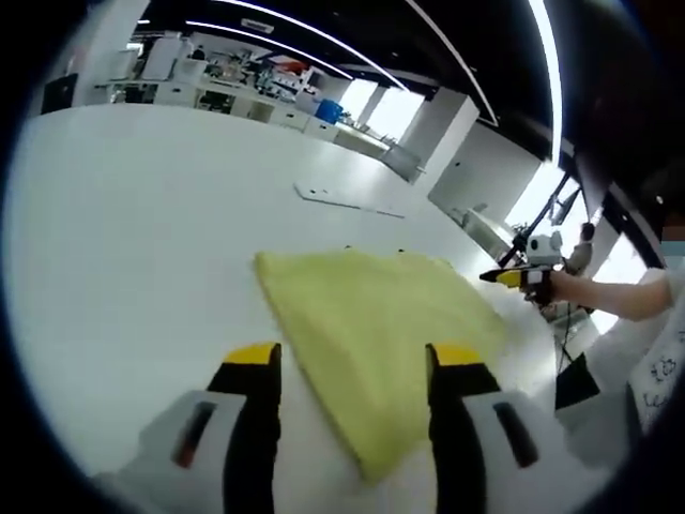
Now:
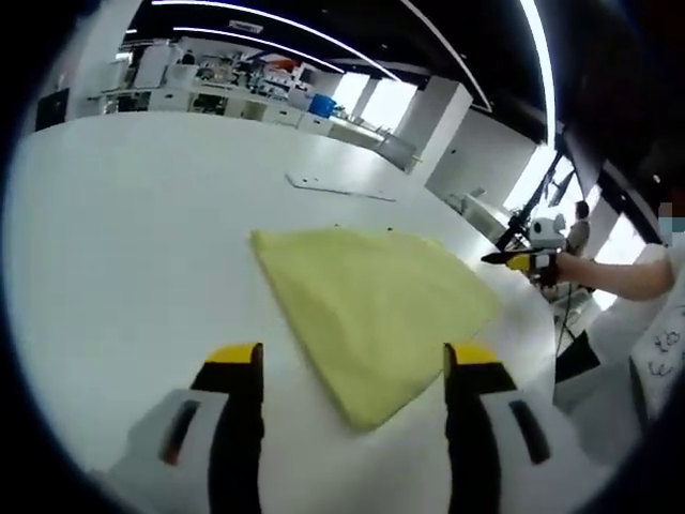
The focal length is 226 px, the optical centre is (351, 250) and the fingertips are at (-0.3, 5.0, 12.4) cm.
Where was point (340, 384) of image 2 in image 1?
[348, 423]
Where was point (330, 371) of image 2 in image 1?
[337, 408]
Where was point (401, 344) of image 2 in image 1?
[409, 378]
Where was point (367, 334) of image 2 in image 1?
[376, 369]
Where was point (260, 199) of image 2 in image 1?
[265, 212]
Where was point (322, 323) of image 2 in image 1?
[330, 359]
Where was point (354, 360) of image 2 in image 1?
[363, 399]
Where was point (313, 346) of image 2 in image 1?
[318, 381]
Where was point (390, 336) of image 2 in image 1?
[398, 370]
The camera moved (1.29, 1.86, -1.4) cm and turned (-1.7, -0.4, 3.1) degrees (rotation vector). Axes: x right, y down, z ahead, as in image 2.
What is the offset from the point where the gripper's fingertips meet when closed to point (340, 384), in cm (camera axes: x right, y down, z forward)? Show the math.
Same point in image 1: (348, 423)
Lens distortion: too large to triangulate
Depth ≈ 13.6 cm
Right of the camera ≈ -0.8 cm
Down from the camera ≈ 9.3 cm
Offset = (right, down, depth) - fingertips = (-0.8, 9.3, 13.6) - (-0.3, 5.0, 12.4) = (-0.5, 4.3, 1.2) cm
Between the fingers? no
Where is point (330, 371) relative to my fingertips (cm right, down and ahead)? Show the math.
Same point in image 1: (337, 408)
Lens distortion: too large to triangulate
Depth ≈ 14.2 cm
Right of the camera ≈ -1.5 cm
Down from the camera ≈ 8.5 cm
Offset = (right, down, depth) - fingertips = (-1.5, 8.5, 14.2) - (-0.3, 5.0, 12.4) = (-1.2, 3.5, 1.8) cm
Between the fingers? no
